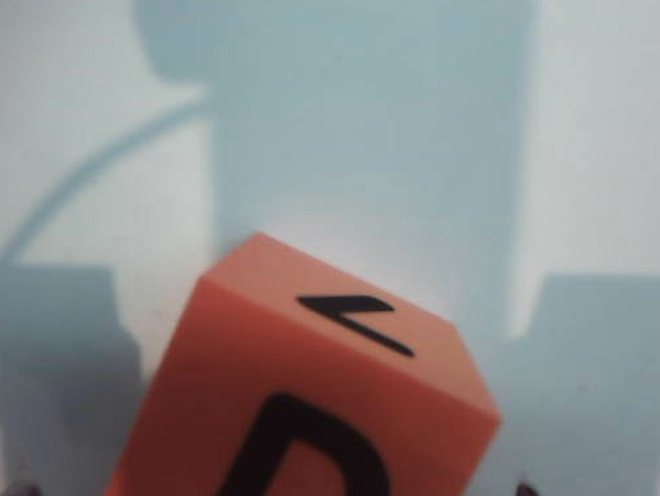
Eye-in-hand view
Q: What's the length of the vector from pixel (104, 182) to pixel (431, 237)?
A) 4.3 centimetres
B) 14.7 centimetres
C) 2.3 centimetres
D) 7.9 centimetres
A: D
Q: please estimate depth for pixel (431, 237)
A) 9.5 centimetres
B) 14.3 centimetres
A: B
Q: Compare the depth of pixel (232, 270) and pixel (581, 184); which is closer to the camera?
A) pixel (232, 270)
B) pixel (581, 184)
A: A
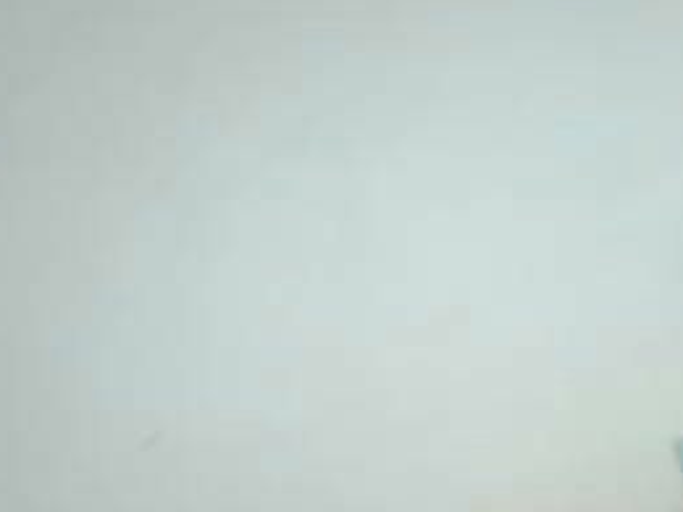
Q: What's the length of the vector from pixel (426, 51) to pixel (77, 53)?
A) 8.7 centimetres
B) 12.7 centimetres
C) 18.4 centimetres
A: A
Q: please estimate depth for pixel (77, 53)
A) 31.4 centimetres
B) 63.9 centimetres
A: A
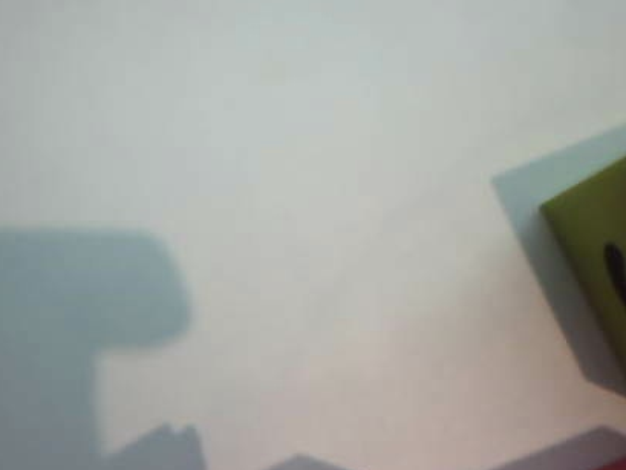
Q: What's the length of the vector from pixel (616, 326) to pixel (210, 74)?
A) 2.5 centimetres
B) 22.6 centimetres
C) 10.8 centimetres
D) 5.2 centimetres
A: C
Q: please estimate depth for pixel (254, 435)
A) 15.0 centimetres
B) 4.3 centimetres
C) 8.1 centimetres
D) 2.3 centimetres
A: A
